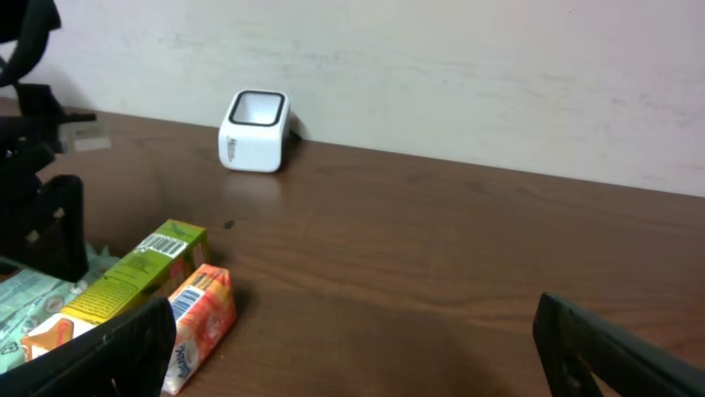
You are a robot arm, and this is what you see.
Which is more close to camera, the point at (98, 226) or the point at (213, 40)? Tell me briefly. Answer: Should be the point at (98, 226).
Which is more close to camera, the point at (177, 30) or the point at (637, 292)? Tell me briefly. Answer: Should be the point at (637, 292).
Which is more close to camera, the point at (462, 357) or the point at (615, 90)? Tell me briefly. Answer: Should be the point at (462, 357).
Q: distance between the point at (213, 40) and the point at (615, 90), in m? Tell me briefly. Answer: Looks like 0.61 metres.
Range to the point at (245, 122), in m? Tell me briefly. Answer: About 0.50 metres.
